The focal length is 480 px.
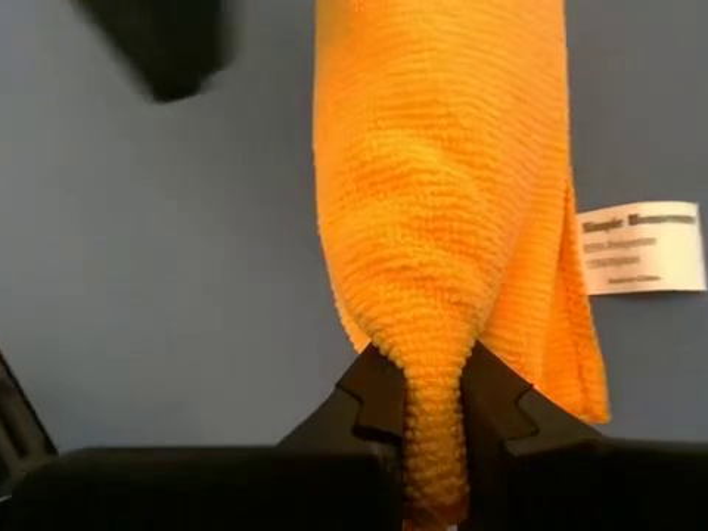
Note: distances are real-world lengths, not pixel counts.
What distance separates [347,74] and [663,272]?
0.09 meters

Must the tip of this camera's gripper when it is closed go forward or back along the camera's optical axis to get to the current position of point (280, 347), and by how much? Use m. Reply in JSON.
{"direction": "forward", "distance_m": 0.039}

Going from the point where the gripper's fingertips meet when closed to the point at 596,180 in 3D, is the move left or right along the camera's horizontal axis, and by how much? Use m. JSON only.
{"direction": "right", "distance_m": 0.047}

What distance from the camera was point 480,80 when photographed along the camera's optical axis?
0.10 metres

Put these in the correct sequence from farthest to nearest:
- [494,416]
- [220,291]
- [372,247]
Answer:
[220,291]
[372,247]
[494,416]

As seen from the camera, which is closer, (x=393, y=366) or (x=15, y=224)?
(x=393, y=366)

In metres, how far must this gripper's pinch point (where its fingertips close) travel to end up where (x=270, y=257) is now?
0.06

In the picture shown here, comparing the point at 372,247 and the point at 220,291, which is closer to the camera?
the point at 372,247

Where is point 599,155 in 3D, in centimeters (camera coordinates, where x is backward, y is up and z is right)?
(-11.8, 2.7, 6.1)

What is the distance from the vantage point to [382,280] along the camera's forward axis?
88mm

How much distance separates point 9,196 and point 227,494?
0.760 ft

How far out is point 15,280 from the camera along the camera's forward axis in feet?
0.67

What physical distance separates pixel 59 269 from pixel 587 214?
192 mm

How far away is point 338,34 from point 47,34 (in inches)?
7.01

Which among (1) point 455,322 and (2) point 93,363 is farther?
(2) point 93,363

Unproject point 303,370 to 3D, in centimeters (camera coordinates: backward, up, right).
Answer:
(-14.3, -3.1, -1.5)

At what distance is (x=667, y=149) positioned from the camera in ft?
0.36

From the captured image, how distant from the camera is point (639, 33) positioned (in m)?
0.12

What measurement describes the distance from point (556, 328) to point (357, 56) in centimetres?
8.0

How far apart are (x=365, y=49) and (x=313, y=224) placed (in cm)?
6.1

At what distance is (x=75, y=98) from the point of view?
0.20 meters

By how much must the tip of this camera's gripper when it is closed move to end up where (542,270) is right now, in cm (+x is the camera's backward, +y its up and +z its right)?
(-0.4, 1.8, 3.1)

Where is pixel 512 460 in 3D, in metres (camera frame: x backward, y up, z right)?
(-0.060, -0.025, 0.020)

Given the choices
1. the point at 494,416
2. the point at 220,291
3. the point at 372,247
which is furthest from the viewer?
the point at 220,291

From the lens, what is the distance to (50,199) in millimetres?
201

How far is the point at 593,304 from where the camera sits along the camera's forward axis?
0.385ft

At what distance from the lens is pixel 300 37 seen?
15.9cm
